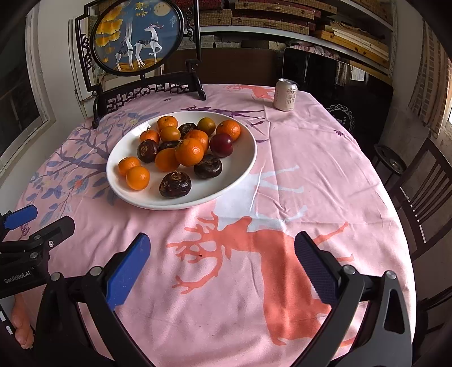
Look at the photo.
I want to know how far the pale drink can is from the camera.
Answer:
around 40.1 cm
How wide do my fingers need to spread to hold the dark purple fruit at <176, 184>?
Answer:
around 4.2 cm
